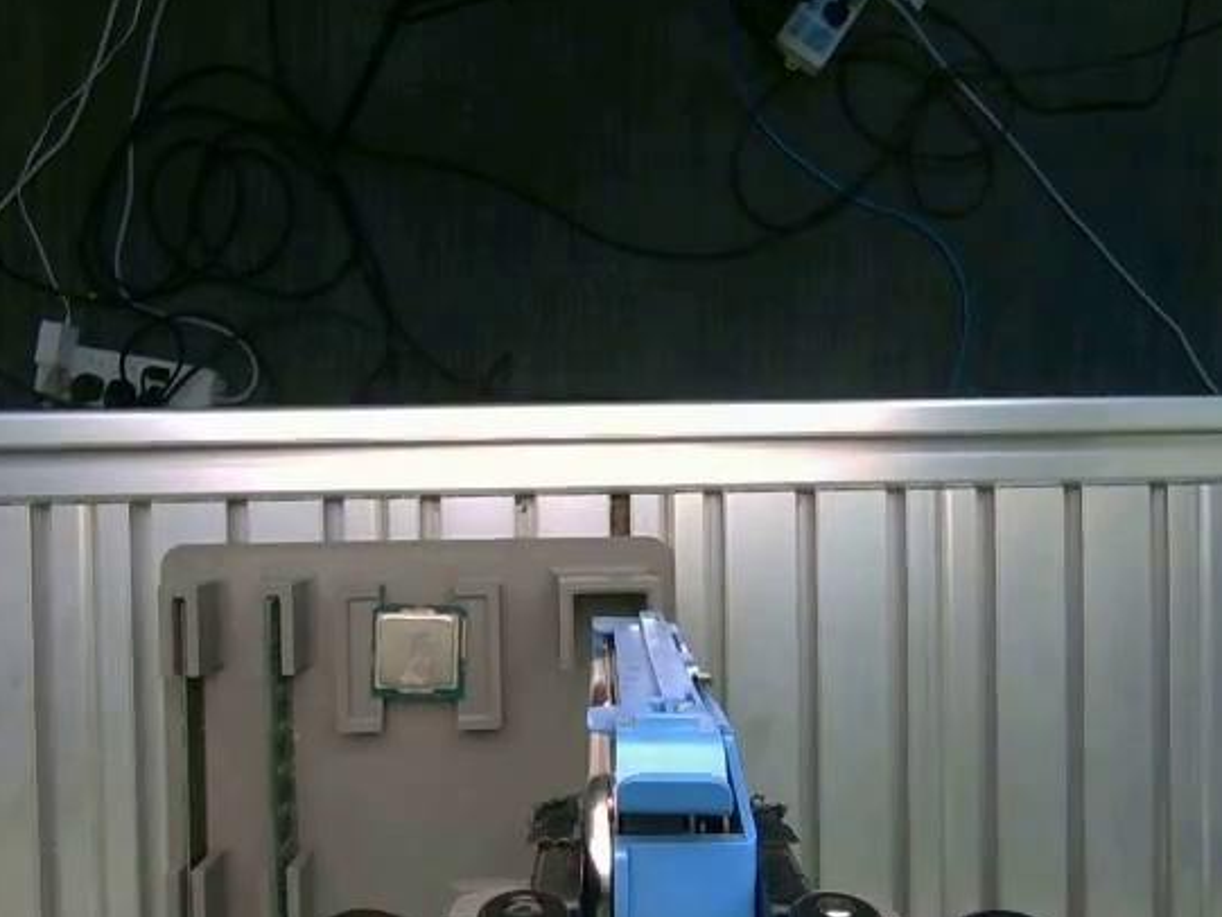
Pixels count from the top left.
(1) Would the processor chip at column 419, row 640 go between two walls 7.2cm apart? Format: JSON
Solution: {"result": true}
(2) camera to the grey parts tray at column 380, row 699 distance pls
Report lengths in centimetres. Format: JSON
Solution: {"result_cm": 35.6}
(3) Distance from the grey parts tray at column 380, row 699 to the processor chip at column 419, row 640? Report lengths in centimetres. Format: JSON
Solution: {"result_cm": 2.9}
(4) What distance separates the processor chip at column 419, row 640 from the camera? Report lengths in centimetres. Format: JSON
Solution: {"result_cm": 35.2}
